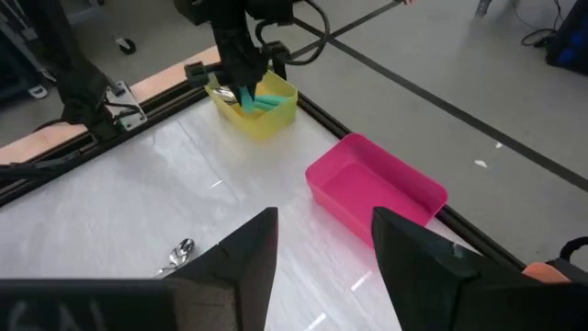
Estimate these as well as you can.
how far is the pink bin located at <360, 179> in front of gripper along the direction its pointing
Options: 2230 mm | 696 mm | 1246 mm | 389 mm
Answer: 389 mm
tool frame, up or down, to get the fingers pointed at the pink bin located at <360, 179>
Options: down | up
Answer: down
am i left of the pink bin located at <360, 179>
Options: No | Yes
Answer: Yes
